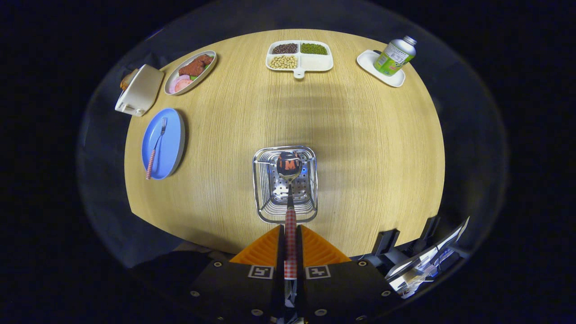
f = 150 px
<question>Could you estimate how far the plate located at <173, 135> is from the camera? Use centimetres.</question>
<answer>28.2 cm</answer>
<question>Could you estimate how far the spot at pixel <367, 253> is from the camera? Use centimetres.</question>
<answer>27.4 cm</answer>
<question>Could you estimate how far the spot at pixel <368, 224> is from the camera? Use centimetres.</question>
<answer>27.2 cm</answer>
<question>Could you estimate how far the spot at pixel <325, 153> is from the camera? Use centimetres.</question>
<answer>27.0 cm</answer>
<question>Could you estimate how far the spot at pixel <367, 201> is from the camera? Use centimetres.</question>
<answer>27.0 cm</answer>
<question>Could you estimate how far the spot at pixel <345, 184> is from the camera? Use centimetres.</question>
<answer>27.1 cm</answer>
